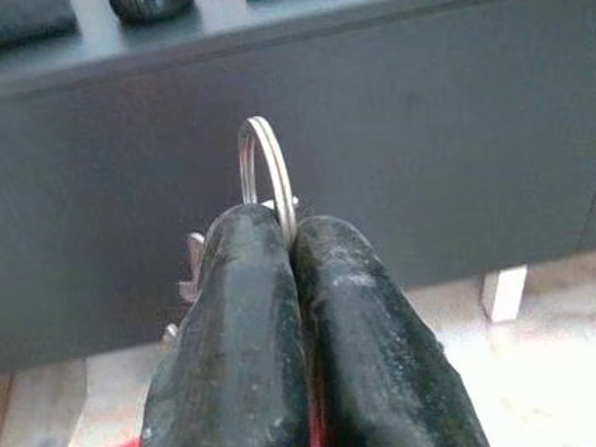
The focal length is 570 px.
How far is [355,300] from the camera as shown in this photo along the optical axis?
2.68 inches

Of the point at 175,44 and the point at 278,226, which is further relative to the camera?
the point at 175,44

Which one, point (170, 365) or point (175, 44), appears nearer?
point (170, 365)

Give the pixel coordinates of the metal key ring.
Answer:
(264, 168)

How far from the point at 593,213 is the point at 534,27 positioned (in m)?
0.257

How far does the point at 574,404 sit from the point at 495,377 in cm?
10.1

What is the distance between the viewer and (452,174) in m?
0.566

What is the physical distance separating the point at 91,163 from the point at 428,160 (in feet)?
1.010

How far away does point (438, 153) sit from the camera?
0.545m

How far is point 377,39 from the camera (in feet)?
1.499

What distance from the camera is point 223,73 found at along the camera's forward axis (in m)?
0.449

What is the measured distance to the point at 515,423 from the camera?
795 millimetres

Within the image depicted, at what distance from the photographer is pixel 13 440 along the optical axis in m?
0.826

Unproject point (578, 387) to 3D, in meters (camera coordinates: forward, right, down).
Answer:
(0.825, 0.383, 0.225)

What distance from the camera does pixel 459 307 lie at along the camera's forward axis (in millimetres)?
943

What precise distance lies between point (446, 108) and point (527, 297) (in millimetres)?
537

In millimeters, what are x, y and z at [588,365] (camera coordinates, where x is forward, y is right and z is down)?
(848, 407, 200)

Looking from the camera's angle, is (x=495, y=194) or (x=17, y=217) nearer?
(x=17, y=217)
